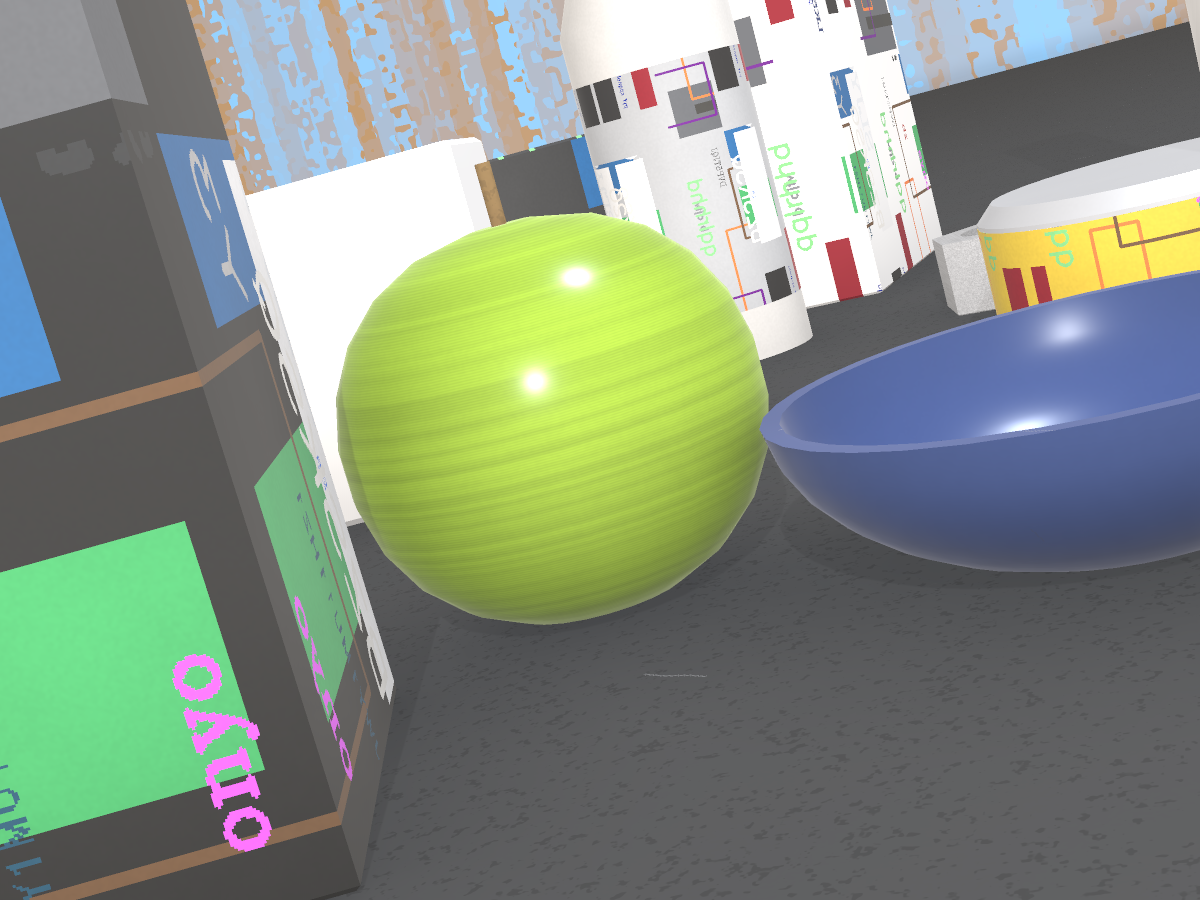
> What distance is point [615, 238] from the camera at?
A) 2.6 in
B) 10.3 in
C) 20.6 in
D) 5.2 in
B)
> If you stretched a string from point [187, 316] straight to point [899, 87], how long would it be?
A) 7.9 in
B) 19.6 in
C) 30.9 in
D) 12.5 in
B)
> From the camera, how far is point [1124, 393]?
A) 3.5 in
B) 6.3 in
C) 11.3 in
C)
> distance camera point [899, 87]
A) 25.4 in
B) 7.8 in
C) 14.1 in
A)
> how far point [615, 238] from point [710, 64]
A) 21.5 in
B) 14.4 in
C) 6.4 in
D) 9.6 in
D)
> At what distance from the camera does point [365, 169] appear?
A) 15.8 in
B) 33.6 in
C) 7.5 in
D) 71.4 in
A)
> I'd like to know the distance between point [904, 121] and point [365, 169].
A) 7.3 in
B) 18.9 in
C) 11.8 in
C)
